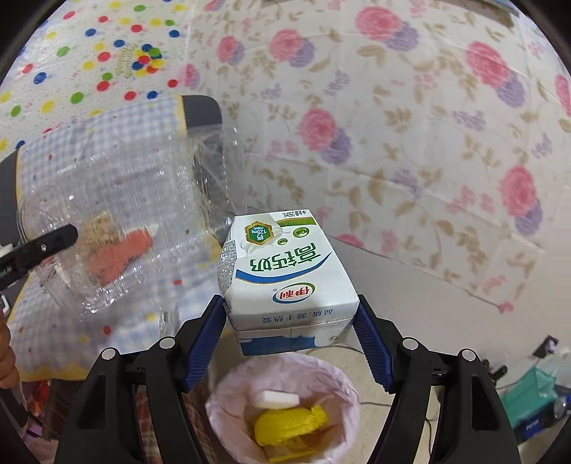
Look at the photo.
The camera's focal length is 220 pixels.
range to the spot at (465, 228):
36.5 centimeters.
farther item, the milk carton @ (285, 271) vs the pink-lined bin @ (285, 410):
The pink-lined bin.
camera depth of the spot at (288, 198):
62.7 centimeters.
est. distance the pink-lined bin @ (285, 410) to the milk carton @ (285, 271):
51.1 centimeters.
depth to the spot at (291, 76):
45.4 centimeters.
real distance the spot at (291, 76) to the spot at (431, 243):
54.2 centimeters.
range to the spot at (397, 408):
4.2 centimeters.
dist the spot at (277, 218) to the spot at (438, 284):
48.7 centimeters.
